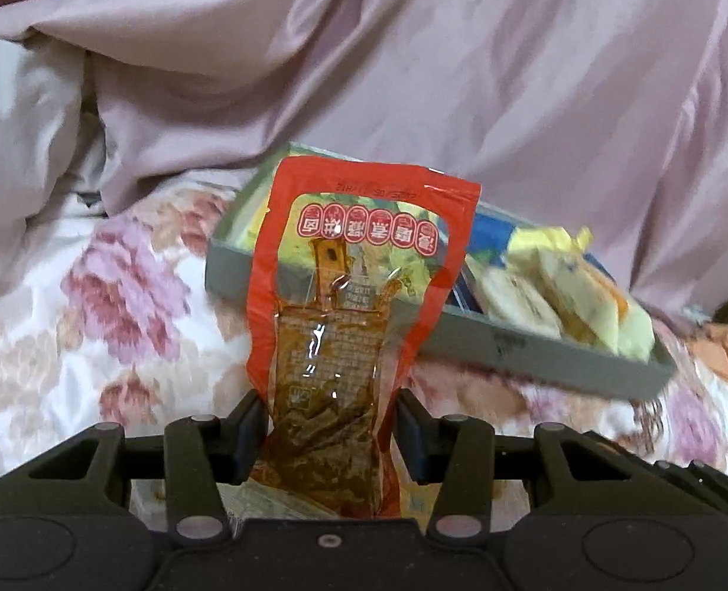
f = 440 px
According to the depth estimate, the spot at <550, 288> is 33.3 cm from the camera.
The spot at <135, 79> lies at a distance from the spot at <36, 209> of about 13.6 cm.
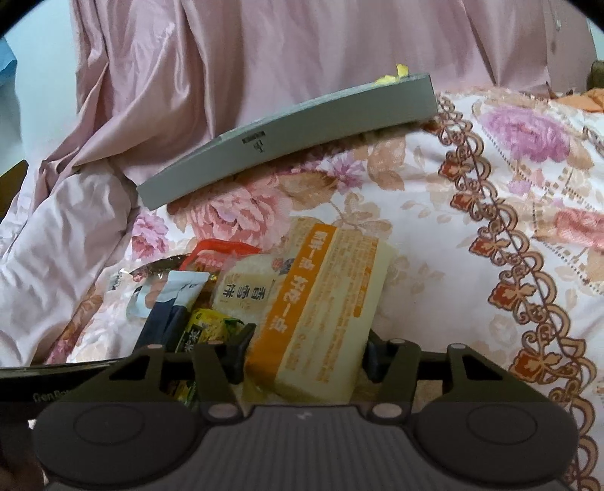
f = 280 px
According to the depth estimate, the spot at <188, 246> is 34.0 cm from the camera.
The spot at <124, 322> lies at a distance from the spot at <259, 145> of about 24.0 cm.
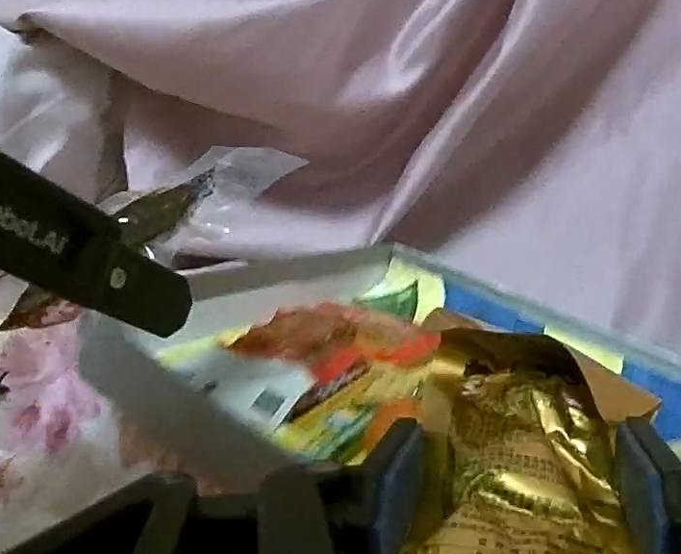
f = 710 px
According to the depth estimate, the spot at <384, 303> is 45.4 cm from the camera.
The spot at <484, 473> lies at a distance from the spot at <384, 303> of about 33.2 cm.
